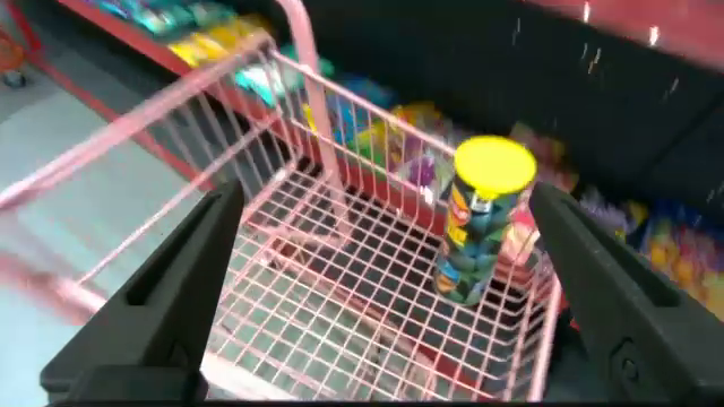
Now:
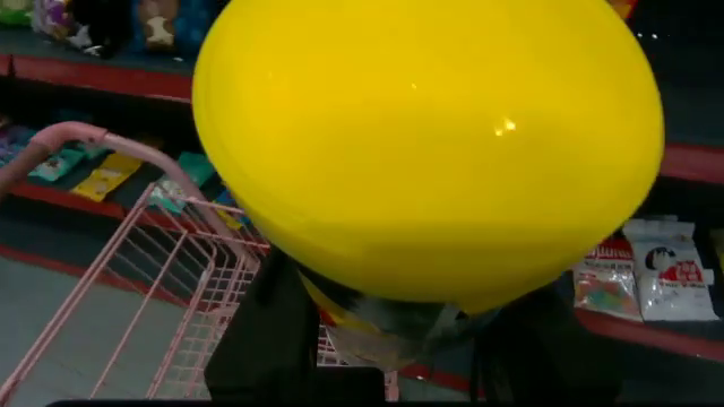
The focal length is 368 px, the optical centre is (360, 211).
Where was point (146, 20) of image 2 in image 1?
out of view
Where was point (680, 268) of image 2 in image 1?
out of view
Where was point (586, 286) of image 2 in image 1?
out of view
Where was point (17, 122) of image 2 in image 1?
out of view
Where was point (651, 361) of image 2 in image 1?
out of view
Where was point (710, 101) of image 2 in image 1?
out of view
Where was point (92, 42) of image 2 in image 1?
out of view
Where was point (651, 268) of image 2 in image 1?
out of view
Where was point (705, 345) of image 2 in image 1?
out of view
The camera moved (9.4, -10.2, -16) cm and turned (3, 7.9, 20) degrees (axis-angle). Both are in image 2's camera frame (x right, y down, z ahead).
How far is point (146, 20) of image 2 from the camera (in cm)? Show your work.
In image 1: out of view, so can't triangulate
Depth by eye ≈ 65.1 cm
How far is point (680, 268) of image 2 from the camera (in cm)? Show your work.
In image 1: out of view, so can't triangulate
Depth by eye ≈ 75.5 cm
